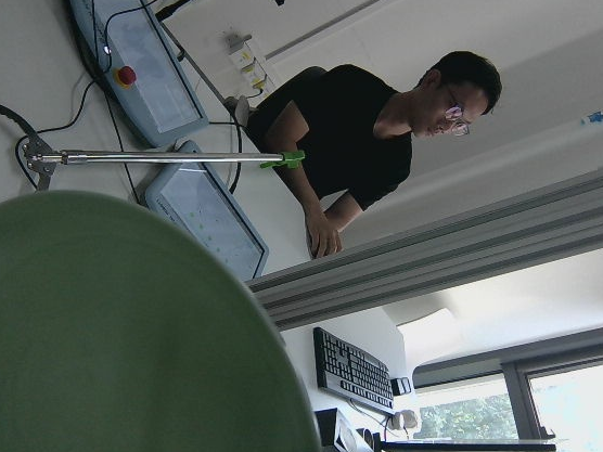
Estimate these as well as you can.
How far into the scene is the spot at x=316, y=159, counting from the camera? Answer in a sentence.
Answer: From the lens, the spot at x=316, y=159 is about 60 inches away.
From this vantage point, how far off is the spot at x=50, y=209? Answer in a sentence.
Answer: The spot at x=50, y=209 has a depth from the camera of 8 inches.
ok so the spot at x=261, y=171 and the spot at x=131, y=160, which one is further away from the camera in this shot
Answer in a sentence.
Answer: In terms of distance to the camera, between the spot at x=261, y=171 and the spot at x=131, y=160 the larger belongs to the spot at x=261, y=171.
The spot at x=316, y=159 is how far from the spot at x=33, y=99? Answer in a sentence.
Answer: A string stretched from the spot at x=33, y=99 to the spot at x=316, y=159 would measure 37 inches.
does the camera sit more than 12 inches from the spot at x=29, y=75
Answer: yep
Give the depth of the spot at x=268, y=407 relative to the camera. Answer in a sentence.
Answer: The estimated depth of the spot at x=268, y=407 from the camera is 8 inches.
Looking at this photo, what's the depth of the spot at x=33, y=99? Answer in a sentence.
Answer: From the viewpoint of this photo, the spot at x=33, y=99 is 27 inches away.
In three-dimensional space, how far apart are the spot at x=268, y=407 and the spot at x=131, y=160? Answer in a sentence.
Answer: The segment joining the spot at x=268, y=407 and the spot at x=131, y=160 has a length of 26 inches.
